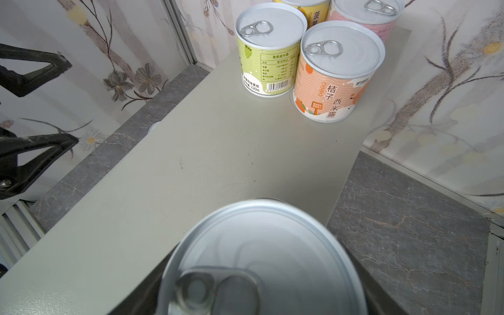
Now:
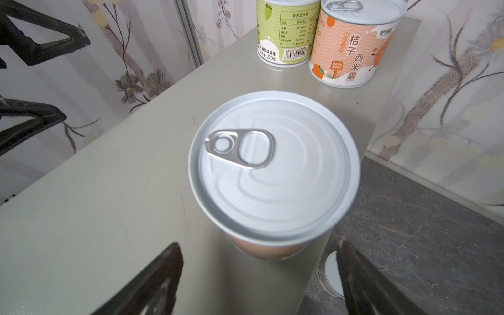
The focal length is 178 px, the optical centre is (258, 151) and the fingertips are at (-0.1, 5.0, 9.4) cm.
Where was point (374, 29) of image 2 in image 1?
[350, 82]
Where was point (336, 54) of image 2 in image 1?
[316, 97]
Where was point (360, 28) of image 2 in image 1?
[336, 81]
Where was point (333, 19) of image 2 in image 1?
[311, 68]
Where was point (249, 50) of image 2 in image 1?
[234, 76]
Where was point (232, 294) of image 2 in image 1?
out of view
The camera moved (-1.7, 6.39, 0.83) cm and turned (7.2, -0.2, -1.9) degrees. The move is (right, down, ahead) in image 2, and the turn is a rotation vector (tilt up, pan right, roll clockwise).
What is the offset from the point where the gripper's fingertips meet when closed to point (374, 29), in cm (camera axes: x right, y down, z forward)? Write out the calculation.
Same point in image 1: (350, 82)
Lens distortion: small
Without the rotation = (350, 82) rotated by (-7.2, 0.2, 1.9) degrees = (349, 109)
Shift in y = 109 - 29 = 80 px
Pixels from centre = 109 - 151 = -42 px
Depth = (focal length · move down - pixels from centre · move ahead) / shift = (178 · 6.39 - (-42) · 0.83) / 80 = (1137.42 - (-34.86)) / 80 = 1172.28 / 80 = 14.7 cm
Right of the camera ≈ 9.6 cm
Down from the camera ≈ -9.4 cm
Offset = (right, down, depth) - fingertips = (9.6, -9.4, 14.7) - (-0.1, 5.0, 9.4) = (9.7, -14.4, 5.3) cm
Between the fingers? no
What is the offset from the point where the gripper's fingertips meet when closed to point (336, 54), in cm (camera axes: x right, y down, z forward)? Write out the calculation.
Same point in image 1: (316, 97)
Lens distortion: small
Without the rotation = (316, 97) rotated by (-7.2, 0.2, 1.9) degrees = (316, 122)
Shift in y = 122 - 54 = 68 px
Pixels from centre = 122 - 151 = -29 px
Depth = (focal length · move down - pixels from centre · move ahead) / shift = (178 · 6.39 - (-29) · 0.83) / 68 = (1137.42 - (-24.07)) / 68 = 1161.49 / 68 = 17.1 cm
Right of the camera ≈ 7.5 cm
Down from the camera ≈ -8.7 cm
Offset = (right, down, depth) - fingertips = (7.5, -8.7, 17.1) - (-0.1, 5.0, 9.4) = (7.6, -13.7, 7.7) cm
Between the fingers? no
